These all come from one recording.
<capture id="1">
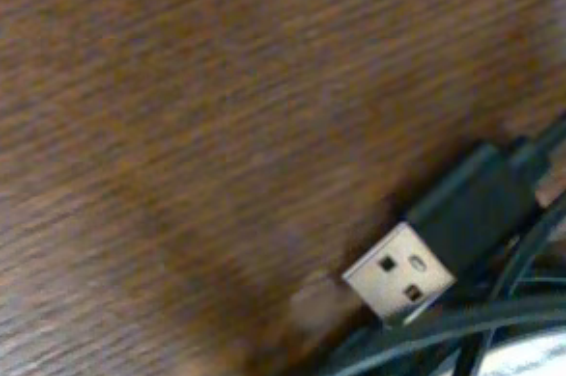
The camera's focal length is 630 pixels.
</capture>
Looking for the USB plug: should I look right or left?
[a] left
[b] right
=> b
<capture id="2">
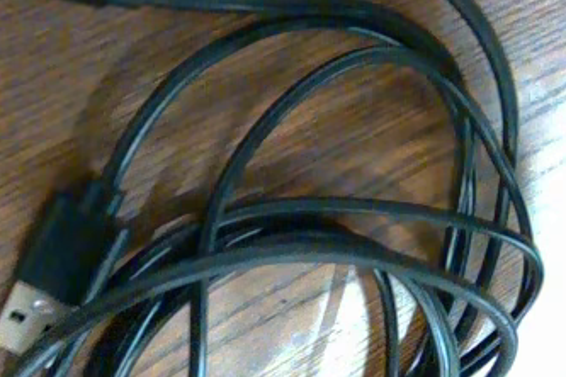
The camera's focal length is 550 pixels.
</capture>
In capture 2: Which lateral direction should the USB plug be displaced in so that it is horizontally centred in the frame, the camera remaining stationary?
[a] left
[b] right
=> b
